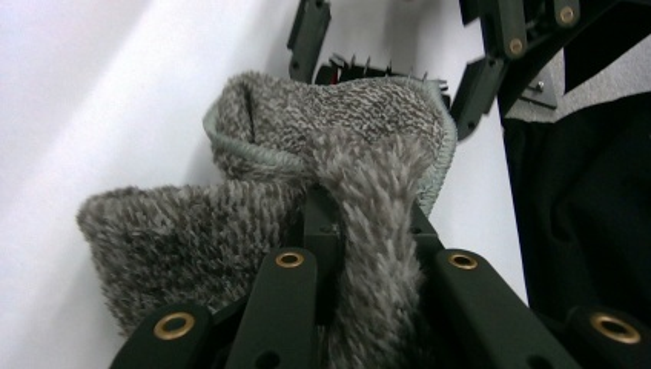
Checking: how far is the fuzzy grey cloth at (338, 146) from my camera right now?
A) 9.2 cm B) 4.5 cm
A
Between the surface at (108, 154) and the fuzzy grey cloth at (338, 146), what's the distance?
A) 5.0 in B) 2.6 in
A
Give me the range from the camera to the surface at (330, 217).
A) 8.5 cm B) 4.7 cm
A
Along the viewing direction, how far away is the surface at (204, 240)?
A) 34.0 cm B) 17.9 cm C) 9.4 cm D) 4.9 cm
C
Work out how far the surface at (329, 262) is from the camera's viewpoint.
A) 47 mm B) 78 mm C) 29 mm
B
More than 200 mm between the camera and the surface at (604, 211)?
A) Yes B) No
A
